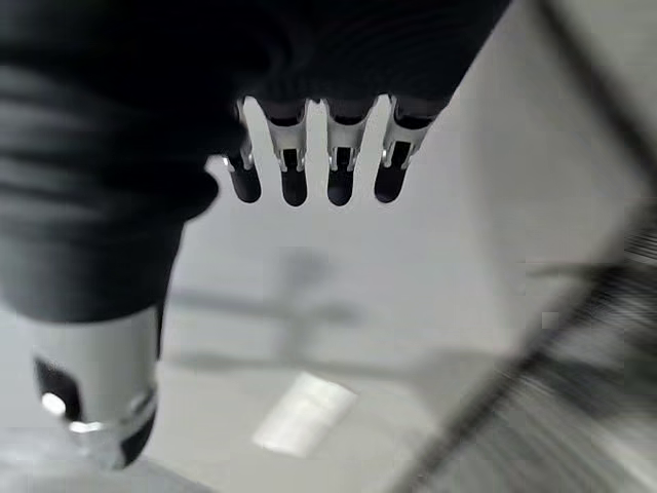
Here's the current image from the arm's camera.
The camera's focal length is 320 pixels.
### Depth reading at the spot at pixel (336, 78)?
~2.8 inches.

### Depth of the spot at pixel (290, 185) from the viewer?
~7.5 inches.

### The spot at pixel (146, 291): less than 1.4 inches from camera? Reply YES or NO.
NO.

### Depth to the spot at pixel (37, 314), please.
~2.7 inches.

### What distance is there between the spot at pixel (44, 174) and the spot at pixel (36, 278)?
~0.9 inches.

### Tell me the distance from the camera to the spot at pixel (160, 222).
~2.4 inches.

### Estimate depth: the spot at pixel (36, 278).
~2.4 inches.

### Camera-to-spot at pixel (44, 174) range?
~2.0 inches.

